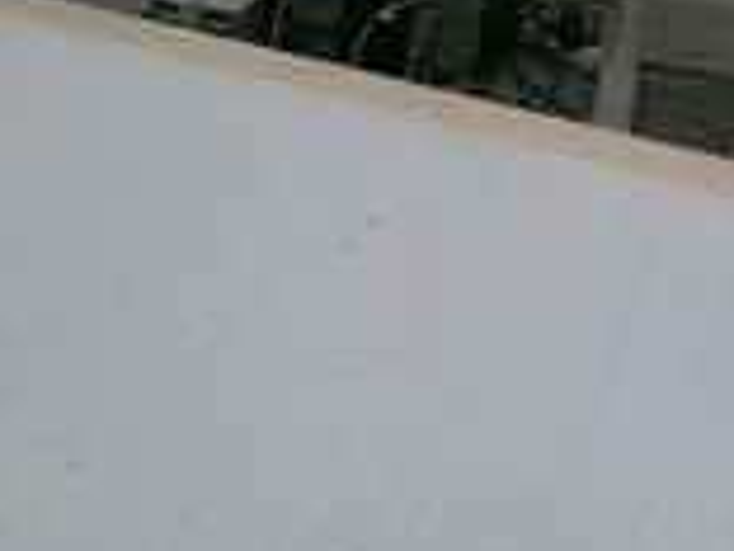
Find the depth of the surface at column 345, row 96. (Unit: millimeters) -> 580 mm
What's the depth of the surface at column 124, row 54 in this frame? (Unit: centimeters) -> 57.9 cm
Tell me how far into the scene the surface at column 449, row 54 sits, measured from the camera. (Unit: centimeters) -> 188.8 cm
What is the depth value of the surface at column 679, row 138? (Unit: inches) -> 73.3 in
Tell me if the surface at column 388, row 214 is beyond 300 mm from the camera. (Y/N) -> Y
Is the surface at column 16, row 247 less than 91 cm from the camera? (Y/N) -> Y
